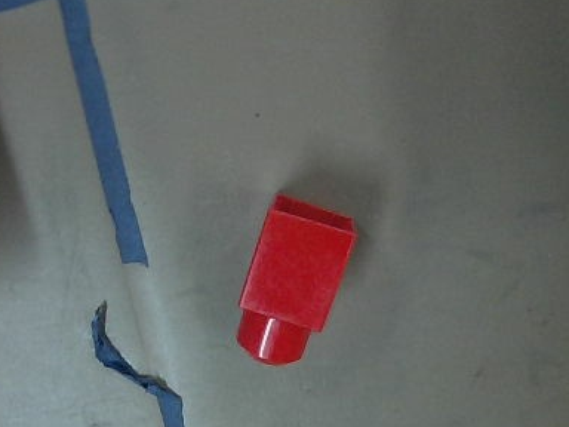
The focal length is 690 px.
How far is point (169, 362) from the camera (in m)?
0.28
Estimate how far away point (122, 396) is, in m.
0.28
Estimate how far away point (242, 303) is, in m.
0.24
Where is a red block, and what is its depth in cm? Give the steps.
Position in the image: (304, 243)
Endpoints: (249, 269), (333, 299)
Span in pixels = √((333 - 249)² + (299 - 269)²) = 89 px
Actual span ≈ 3.0 cm
Depth = focal length × actual span / span in pixels = 690 × 3.0 / 89 = 23.3 cm
